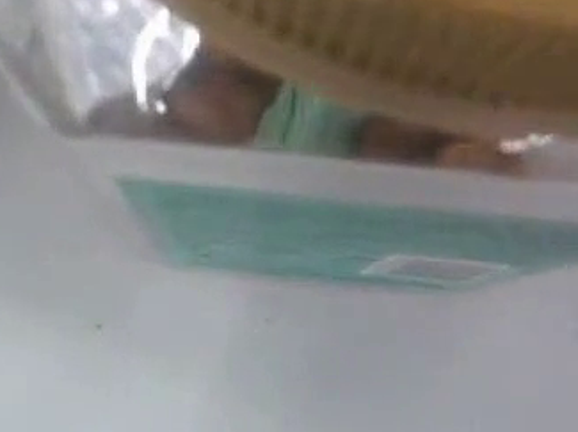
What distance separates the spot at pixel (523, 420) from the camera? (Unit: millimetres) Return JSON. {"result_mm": 204}
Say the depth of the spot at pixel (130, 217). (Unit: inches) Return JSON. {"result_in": 8}
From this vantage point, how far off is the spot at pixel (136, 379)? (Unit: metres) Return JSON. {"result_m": 0.20}
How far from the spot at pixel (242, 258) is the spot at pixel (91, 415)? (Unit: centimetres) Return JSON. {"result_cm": 5}
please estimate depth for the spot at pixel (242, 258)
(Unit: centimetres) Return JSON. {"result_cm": 18}
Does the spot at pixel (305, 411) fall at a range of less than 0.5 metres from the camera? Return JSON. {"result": true}
